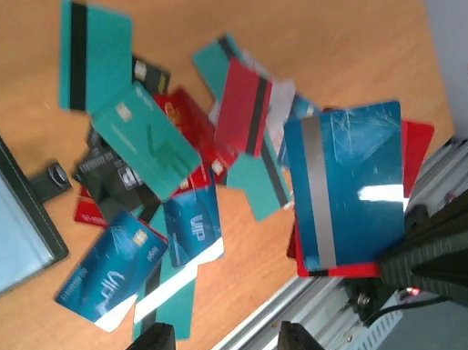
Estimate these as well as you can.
If the gripper was sweeping leftward in the camera view to line up with the blue card at <345, 154> and stopped now, which describes its error, stopped short or overshot? overshot
Would nudging the camera rightward bring the blue card at <345, 154> closer to the middle of the view? yes
Raising the minimum range of a depth filter until one of the red card at <241, 120> or the blue card at <345, 154> is dropped, which goes first? the blue card
If the rule is 'grab the blue card at <345, 154> unless it is farther from the camera than the red card at <241, 120>', should the blue card at <345, 154> be grabbed? yes
